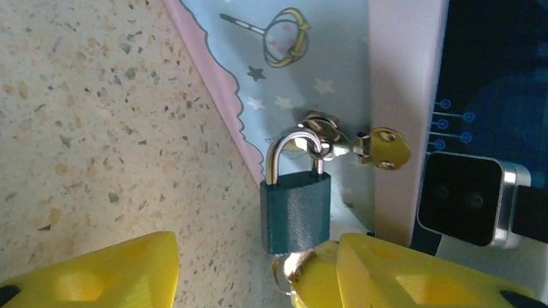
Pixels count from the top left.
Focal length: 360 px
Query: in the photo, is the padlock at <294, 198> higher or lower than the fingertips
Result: higher
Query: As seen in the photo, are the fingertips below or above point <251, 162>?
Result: below
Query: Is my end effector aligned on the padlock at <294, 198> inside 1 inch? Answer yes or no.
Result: yes
